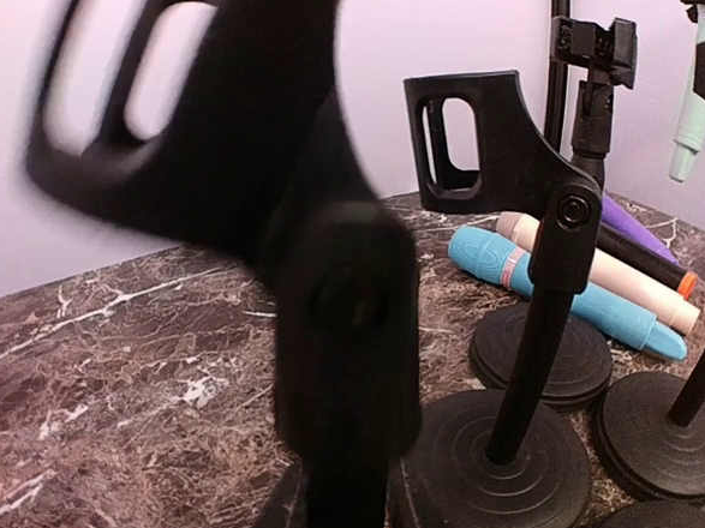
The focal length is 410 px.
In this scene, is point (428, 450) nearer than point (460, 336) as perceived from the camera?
Yes

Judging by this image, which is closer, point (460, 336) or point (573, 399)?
point (573, 399)

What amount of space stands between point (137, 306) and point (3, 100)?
0.281 metres

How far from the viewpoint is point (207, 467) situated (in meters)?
0.204

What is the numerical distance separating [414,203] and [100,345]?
42.3 cm

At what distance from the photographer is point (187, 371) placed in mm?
273

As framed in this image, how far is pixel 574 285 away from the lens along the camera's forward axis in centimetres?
12.4

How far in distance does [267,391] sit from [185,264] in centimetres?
21.5

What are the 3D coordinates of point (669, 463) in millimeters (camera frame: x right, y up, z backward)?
(178, -112, -164)

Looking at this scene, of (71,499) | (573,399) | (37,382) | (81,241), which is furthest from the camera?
(81,241)

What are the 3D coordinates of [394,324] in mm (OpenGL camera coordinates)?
(7, -10, -66)

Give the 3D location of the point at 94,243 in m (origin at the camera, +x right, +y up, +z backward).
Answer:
(-0.307, 0.025, -0.425)

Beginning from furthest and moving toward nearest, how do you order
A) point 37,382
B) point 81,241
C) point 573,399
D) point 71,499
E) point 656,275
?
point 81,241 → point 656,275 → point 37,382 → point 573,399 → point 71,499

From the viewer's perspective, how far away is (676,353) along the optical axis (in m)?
0.245

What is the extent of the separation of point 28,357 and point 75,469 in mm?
147

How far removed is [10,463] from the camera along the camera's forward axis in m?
0.179

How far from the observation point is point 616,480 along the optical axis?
0.177 metres

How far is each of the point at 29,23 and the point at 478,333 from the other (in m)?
0.529

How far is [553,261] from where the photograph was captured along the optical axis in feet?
0.406

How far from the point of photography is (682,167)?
0.301 meters

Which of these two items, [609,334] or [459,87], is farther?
[609,334]

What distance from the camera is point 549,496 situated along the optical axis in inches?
6.43

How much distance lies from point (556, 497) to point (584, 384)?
0.092 metres
